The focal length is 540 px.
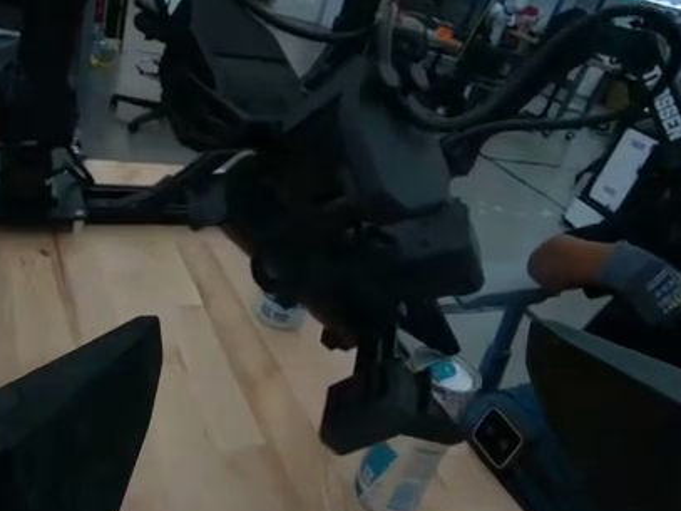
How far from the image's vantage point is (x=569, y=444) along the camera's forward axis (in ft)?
0.32

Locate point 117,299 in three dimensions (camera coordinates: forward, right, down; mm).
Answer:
(548, -231, 45)

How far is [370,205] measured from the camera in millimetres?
245

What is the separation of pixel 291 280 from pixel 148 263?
0.36m

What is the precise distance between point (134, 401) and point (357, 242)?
22.1cm

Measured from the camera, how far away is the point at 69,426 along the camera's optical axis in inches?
2.65

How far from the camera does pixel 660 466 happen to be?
0.08 metres

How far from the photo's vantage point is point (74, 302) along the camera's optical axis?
52.2cm

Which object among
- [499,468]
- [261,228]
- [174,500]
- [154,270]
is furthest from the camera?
[154,270]

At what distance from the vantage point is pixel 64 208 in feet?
2.00

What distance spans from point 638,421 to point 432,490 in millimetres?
434

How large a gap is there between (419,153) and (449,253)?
70 mm

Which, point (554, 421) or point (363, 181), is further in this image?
point (363, 181)

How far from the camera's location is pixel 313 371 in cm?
55.5

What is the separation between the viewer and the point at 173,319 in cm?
54.8

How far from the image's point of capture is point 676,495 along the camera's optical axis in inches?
2.99

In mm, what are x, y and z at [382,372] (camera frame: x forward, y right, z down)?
(295, 22, 63)

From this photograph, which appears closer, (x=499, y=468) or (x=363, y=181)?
(x=363, y=181)

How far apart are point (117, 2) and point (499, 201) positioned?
2.92 metres

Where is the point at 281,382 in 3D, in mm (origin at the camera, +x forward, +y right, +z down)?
(525, -58, 123)

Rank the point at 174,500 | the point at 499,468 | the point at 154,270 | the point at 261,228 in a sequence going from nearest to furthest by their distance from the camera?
the point at 261,228 < the point at 174,500 < the point at 499,468 < the point at 154,270

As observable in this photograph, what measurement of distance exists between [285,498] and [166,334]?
203 mm

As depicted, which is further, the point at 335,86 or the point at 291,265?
the point at 291,265
